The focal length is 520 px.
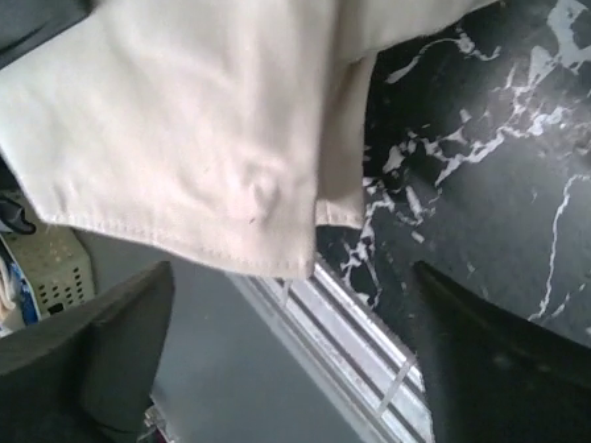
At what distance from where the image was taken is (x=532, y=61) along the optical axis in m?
0.161

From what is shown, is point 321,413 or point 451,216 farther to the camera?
point 321,413

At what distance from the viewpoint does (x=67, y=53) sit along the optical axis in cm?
16.0

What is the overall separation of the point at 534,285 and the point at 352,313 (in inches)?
4.58

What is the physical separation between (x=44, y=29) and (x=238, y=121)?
6.3cm

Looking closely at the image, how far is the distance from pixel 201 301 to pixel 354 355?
195 mm

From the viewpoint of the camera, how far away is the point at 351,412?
0.329 m

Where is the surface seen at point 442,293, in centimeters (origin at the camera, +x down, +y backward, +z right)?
(1.6, -11.9, 3.4)

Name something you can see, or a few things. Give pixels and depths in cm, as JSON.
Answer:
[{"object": "glove", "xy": [193, 79], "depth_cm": 15.7}]

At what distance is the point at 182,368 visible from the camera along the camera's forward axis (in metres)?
0.583

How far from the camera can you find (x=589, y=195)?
0.538ft

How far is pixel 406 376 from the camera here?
27.4 cm

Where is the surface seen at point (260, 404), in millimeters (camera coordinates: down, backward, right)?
(155, -443, -30)

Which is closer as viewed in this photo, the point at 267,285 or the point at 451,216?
the point at 451,216

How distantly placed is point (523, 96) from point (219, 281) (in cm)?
29.2

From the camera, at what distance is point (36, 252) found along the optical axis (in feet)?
2.193

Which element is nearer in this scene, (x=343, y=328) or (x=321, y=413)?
(x=343, y=328)

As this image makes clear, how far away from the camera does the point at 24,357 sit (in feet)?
0.253
